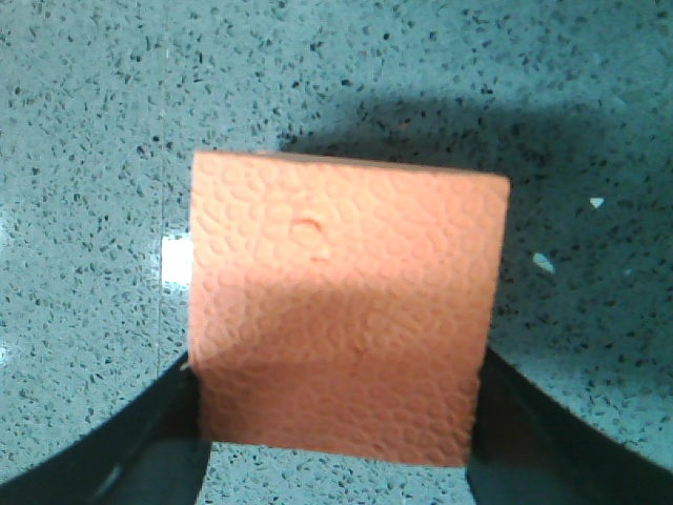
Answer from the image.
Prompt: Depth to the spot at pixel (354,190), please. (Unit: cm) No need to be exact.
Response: It's 9 cm away.

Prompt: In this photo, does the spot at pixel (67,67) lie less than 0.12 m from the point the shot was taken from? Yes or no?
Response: no

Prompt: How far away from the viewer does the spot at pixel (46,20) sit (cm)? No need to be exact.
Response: Close to 17 cm.

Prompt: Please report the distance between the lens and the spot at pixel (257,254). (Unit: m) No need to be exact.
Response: It's about 0.09 m away.

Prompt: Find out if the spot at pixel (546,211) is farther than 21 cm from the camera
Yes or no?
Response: no

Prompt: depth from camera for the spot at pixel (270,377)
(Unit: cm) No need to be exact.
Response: That's 10 cm.

